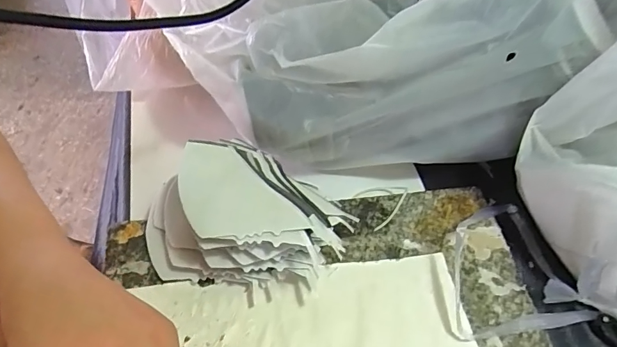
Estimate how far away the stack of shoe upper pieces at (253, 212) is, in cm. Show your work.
Opposite edges: (147, 216), (358, 220)
Actual size ≈ 14.7 cm
Size in pixels = √((358 − 147)² + (220 − 216)²) = 211 px
Focal length ≈ 420 px
Distance from the camera = focal length × actual size ÷ size in pixels = 420 × 14.7 ÷ 211 = 29.3 cm
